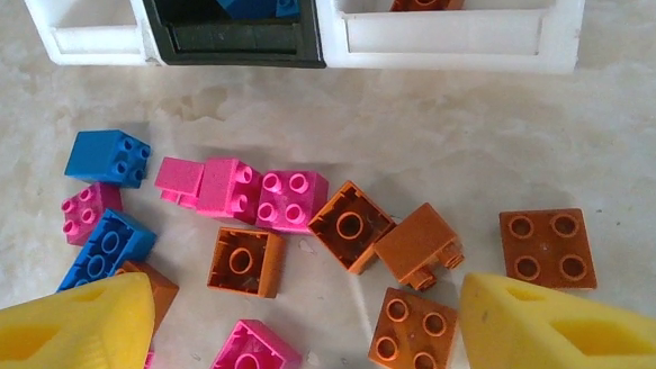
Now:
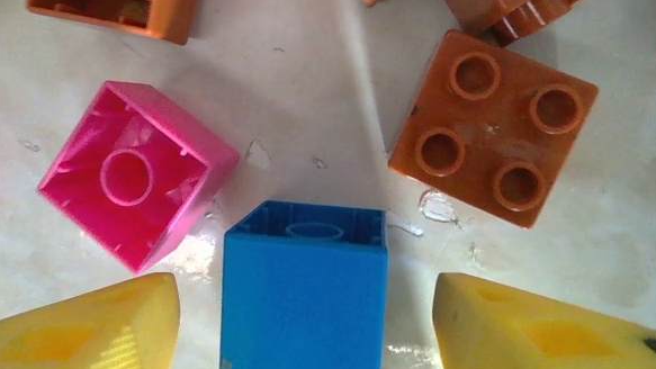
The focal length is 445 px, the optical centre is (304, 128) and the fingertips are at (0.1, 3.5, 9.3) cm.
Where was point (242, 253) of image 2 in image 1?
out of view
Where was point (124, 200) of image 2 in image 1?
out of view
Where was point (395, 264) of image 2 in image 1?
out of view
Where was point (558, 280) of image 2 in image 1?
out of view
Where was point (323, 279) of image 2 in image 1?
out of view
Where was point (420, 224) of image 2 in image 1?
out of view
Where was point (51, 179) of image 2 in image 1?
out of view
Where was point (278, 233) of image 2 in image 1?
out of view
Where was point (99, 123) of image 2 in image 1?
[234, 341]
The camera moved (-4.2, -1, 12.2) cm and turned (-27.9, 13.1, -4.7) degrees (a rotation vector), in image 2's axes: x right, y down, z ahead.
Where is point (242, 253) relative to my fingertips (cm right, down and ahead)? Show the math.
Same point in image 1: out of view, so can't triangulate
Estimated depth ≈ 8.4 cm
Right of the camera = (x - centre x) × depth / focal length = (242 - 304) × 8.4 / 445 = -1.2 cm
Down from the camera = (y - centre y) × depth / focal length = (253 - 128) × 8.4 / 445 = 2.4 cm
Offset = (right, down, depth) - fingertips = (-1.2, 2.4, 8.4) - (0.1, 3.5, 9.3) = (-1.3, -1.1, -0.9) cm
Between the fingers? maybe
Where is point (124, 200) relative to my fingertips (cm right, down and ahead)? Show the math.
Same point in image 1: out of view, so can't triangulate
Estimated depth ≈ 9.9 cm
Right of the camera = (x - centre x) × depth / focal length = (124 - 304) × 9.9 / 445 = -4.0 cm
Down from the camera = (y - centre y) × depth / focal length = (200 - 128) × 9.9 / 445 = 1.6 cm
Offset = (right, down, depth) - fingertips = (-4.0, 1.6, 9.9) - (0.1, 3.5, 9.3) = (-4.1, -1.9, 0.6) cm
Between the fingers? maybe
